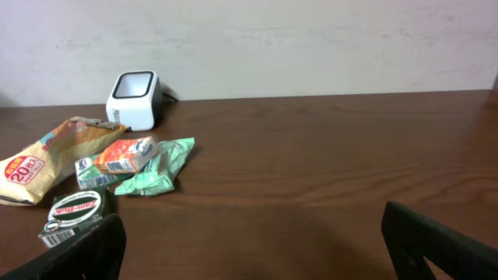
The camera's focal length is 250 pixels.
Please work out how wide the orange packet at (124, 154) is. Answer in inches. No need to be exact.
From the image, the width of the orange packet at (124, 154) is estimated at 3 inches.

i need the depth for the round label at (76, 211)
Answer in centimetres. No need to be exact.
The camera sees the round label at (76, 211) at a depth of 30 centimetres.

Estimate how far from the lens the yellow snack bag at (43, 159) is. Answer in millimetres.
Measured from the camera, the yellow snack bag at (43, 159) is 329 millimetres away.

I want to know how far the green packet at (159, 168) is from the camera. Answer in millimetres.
The camera sees the green packet at (159, 168) at a depth of 339 millimetres.

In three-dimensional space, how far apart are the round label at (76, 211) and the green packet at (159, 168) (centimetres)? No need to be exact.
The estimated distance from the green packet at (159, 168) to the round label at (76, 211) is 11 centimetres.

